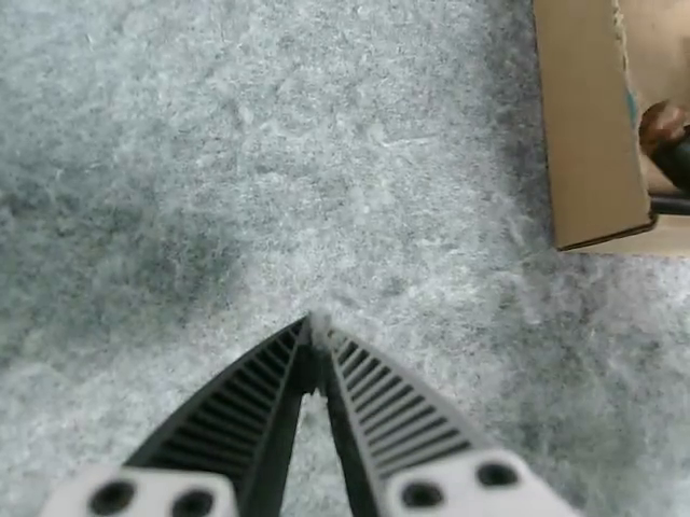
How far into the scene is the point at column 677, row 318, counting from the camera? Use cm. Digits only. 20.7
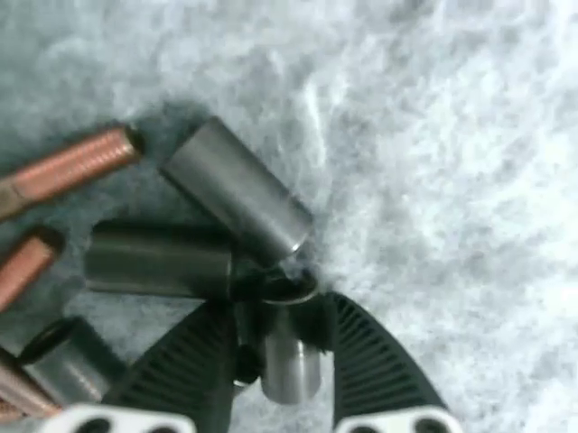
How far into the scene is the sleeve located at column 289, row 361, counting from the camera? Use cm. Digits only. 11.5
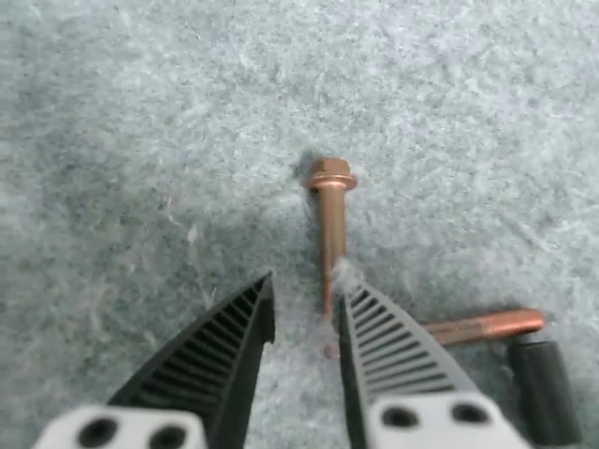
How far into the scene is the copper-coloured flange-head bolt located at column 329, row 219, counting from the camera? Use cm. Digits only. 16.4
